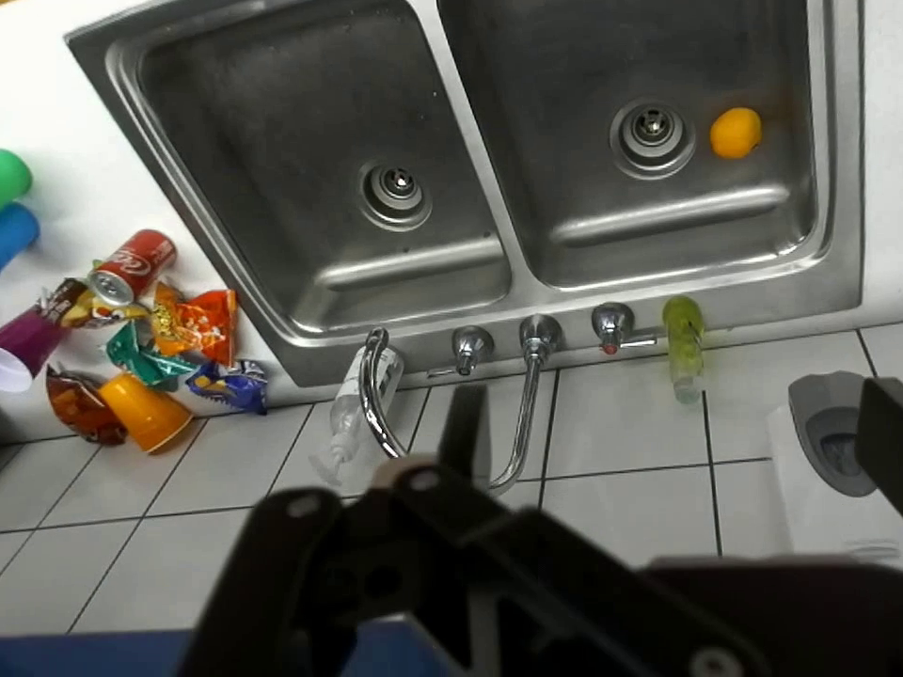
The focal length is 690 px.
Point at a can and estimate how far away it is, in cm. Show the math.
Position in the image: (121, 278)
Endpoints: (100, 299), (164, 235)
Apparent span = √((164 − 100)² + (299 − 235)²) = 91 px
Real span ≈ 11.5 cm
Distance from the camera = focal length × real span / apparent span = 690 × 11.5 / 91 = 87.2 cm
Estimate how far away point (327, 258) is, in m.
1.066
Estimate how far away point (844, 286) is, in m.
0.854
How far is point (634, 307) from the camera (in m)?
0.912
